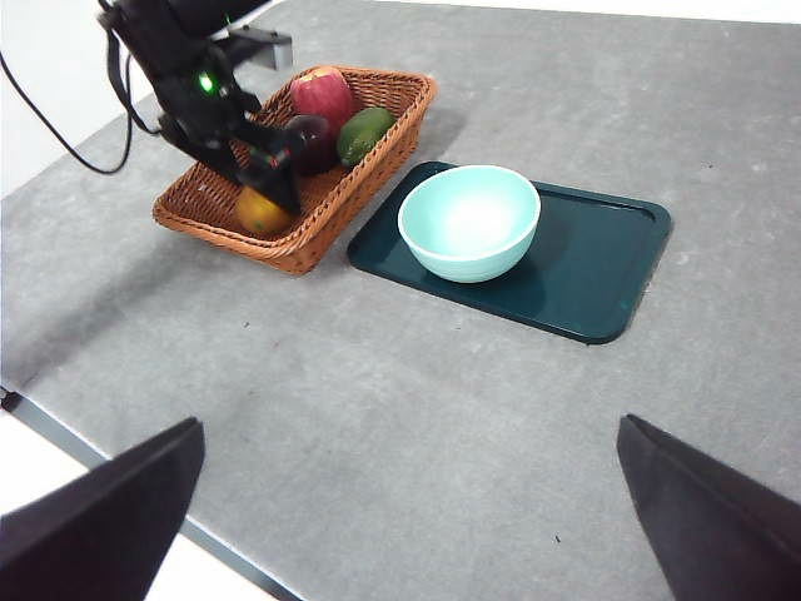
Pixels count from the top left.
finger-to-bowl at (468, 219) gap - 415 mm.
